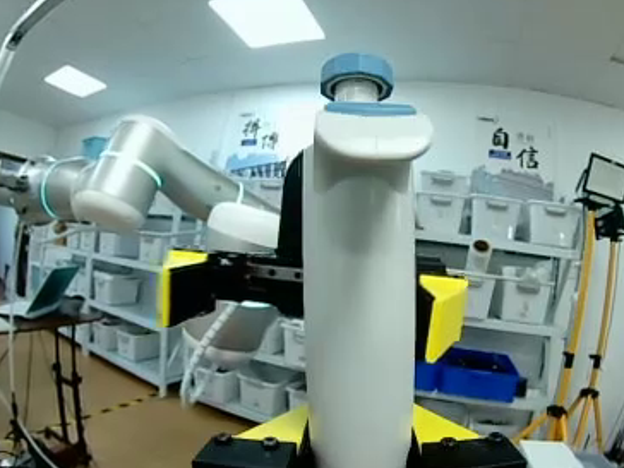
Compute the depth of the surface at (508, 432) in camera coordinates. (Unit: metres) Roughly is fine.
1.65 metres
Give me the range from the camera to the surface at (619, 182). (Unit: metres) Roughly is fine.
1.29 metres
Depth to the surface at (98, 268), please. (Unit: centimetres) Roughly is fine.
323 centimetres
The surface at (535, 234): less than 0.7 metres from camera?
no
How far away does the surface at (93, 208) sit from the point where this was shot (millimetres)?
498 millimetres
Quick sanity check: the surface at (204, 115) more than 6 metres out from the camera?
no
